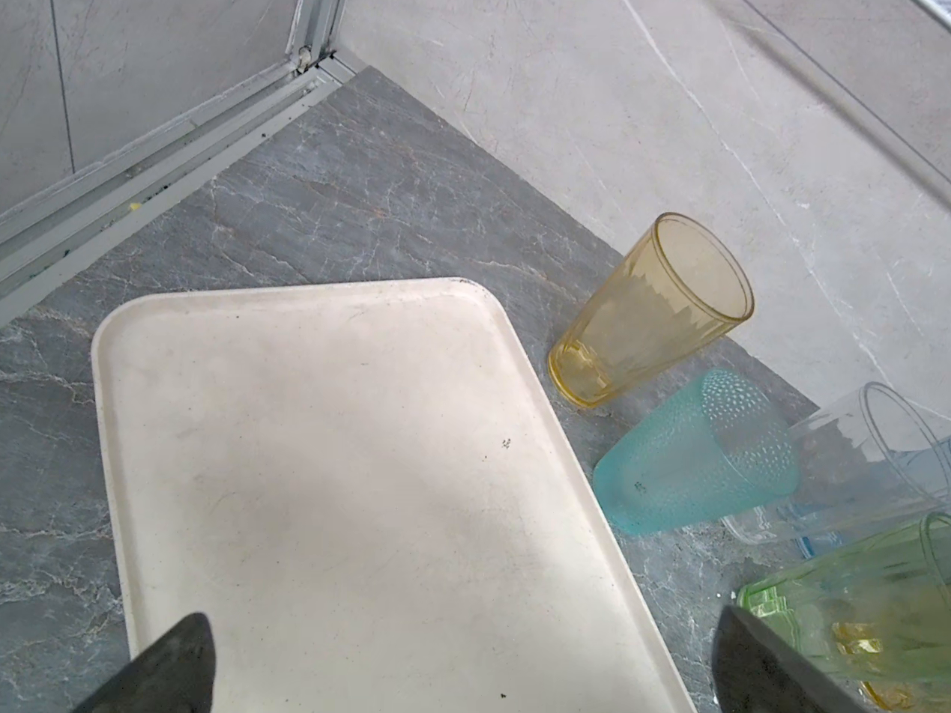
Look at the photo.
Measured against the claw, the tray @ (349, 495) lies left.
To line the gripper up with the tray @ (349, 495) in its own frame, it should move 6.6 cm left and 10.6 cm down.
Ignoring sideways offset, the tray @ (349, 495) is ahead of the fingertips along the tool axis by 16.3 cm.
